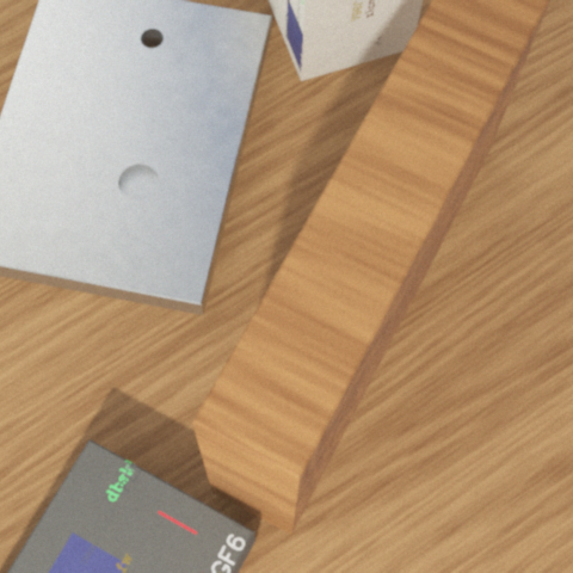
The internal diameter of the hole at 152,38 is 1.1 cm.
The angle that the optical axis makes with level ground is 69°.
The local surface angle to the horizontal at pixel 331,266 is 0°.
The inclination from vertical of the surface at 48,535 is 90°.
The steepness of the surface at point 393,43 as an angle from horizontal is 90°.
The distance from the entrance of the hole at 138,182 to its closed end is 0.5 cm.
